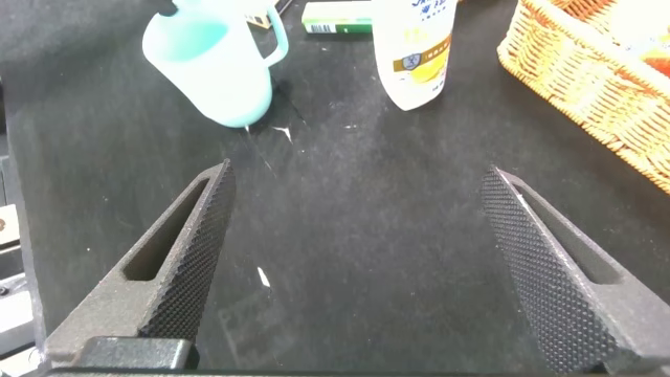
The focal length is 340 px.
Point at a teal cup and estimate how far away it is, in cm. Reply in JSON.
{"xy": [215, 63], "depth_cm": 25.0}
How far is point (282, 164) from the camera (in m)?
0.304
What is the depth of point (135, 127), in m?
0.354
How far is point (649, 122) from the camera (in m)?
0.214
